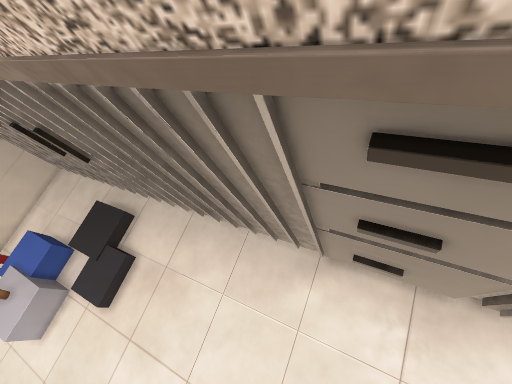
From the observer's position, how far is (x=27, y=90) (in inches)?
17.84

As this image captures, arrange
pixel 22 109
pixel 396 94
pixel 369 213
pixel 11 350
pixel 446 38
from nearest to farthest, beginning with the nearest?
1. pixel 446 38
2. pixel 396 94
3. pixel 369 213
4. pixel 22 109
5. pixel 11 350

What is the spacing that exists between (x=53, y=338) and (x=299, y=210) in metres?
1.293

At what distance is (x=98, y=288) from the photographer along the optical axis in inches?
41.46

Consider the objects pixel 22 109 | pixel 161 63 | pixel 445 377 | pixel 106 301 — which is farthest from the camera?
pixel 106 301

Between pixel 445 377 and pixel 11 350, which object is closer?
pixel 445 377

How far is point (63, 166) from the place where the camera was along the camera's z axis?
134.2 cm

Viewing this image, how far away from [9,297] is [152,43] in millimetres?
1495

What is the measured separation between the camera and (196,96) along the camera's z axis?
0.850 feet

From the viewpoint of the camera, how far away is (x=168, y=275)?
41.08 inches

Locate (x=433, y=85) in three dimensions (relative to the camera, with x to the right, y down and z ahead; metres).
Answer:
(0.071, -0.043, 0.099)

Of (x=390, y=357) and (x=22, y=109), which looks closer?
(x=22, y=109)

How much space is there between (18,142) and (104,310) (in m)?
0.884

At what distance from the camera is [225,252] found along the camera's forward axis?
3.306 feet

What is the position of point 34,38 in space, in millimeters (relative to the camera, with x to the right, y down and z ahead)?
(-172, -119, 190)

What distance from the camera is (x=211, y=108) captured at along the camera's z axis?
11.20 inches

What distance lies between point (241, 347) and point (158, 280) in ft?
1.475

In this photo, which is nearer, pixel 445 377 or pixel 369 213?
pixel 369 213

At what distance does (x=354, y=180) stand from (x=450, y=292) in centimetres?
57.6

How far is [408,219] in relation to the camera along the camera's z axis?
35.2 cm

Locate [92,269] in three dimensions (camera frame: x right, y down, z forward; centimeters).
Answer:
(-73.8, 35.0, 110.8)

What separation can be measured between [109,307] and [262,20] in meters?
1.288

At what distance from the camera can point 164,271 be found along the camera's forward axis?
3.470 feet
